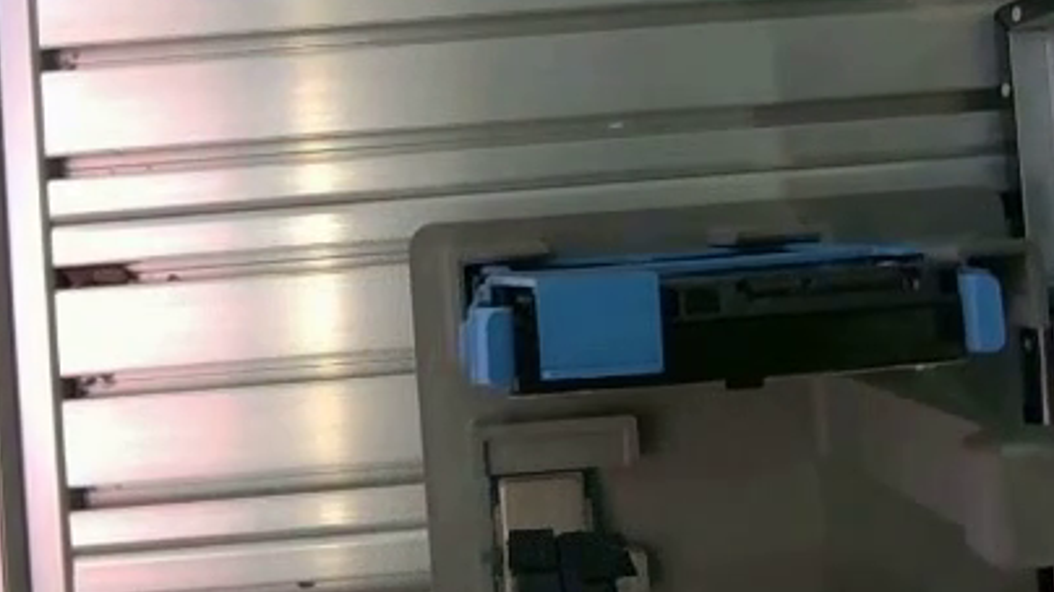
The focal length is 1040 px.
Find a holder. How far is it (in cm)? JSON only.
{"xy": [760, 444], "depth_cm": 37.0}
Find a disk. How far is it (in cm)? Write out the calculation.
Pixel: (734, 324)
Endpoints: (461, 339), (1002, 293)
Apparent span = sqrt((1002 - 461)^2 + (339 - 293)^2) = 543 px
Actual span: about 11.4 cm
Distance from the camera = focal length * actual span / apparent span = 1040 * 11.4 / 543 = 21.8 cm
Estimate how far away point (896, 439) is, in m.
0.300
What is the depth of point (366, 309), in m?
0.378
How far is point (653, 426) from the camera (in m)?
0.369
